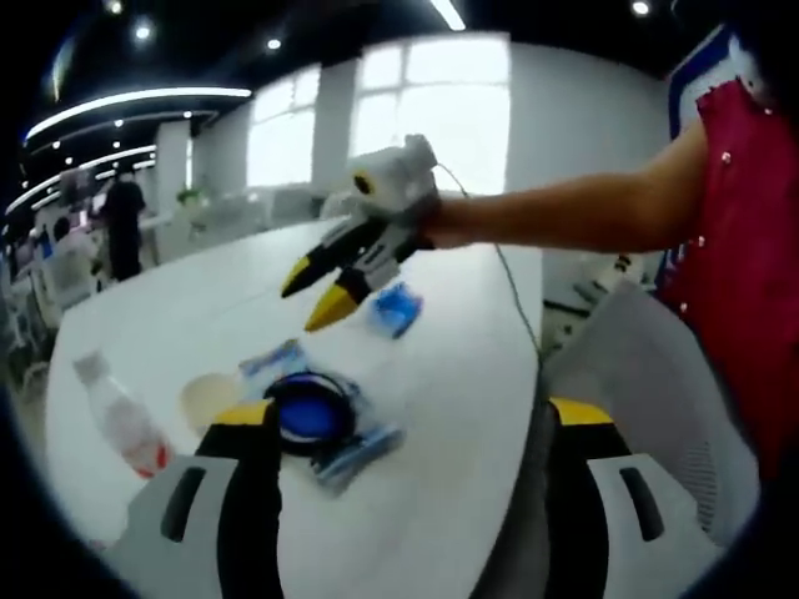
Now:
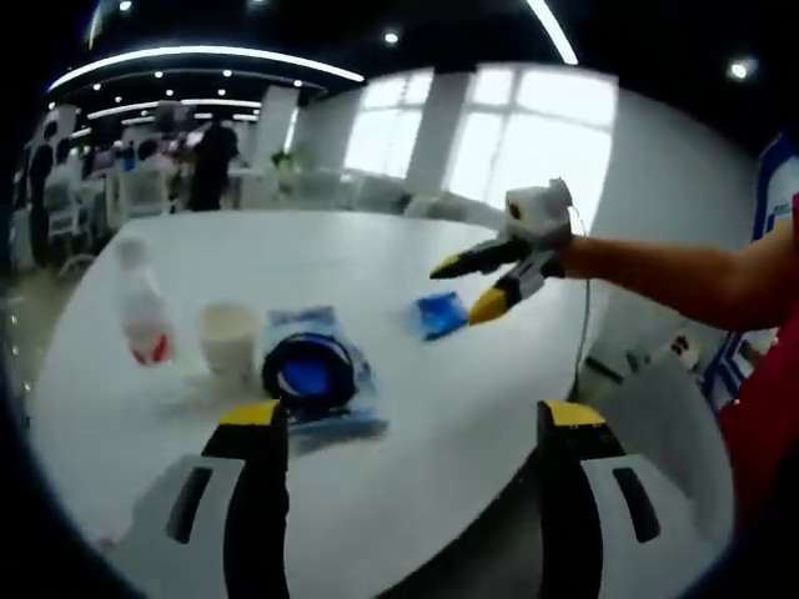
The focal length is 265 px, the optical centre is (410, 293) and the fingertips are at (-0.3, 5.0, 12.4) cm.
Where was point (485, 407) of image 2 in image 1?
[472, 384]
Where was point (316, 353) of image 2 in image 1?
[303, 392]
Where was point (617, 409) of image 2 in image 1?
[595, 347]
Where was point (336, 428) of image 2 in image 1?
[357, 458]
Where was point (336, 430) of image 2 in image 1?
[358, 460]
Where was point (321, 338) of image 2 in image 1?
[300, 375]
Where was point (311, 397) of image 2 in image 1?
[321, 438]
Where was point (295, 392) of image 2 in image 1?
[304, 439]
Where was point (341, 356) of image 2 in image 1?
[327, 385]
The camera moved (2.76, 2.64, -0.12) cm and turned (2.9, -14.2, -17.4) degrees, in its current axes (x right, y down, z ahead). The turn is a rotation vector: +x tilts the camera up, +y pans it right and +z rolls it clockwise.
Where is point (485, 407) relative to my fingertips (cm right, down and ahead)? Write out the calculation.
In image 1: (472, 384)
Lens distortion: too large to triangulate
Depth ~ 31.7 cm
Right of the camera ~ 9.9 cm
Down from the camera ~ 15.1 cm
From the fingertips = (right, down, depth) - fingertips = (9.9, 15.1, 31.7) - (-0.3, 5.0, 12.4) = (10.2, 10.1, 19.3) cm
Is that point where the fingertips would close? no
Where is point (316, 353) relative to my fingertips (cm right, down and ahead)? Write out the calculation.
In image 1: (303, 392)
Lens distortion: too large to triangulate
Depth ~ 30.6 cm
Right of the camera ~ -11.5 cm
Down from the camera ~ 7.5 cm
From the fingertips = (right, down, depth) - fingertips = (-11.5, 7.5, 30.6) - (-0.3, 5.0, 12.4) = (-11.2, 2.5, 18.2) cm
Is that point where the fingertips would close? no
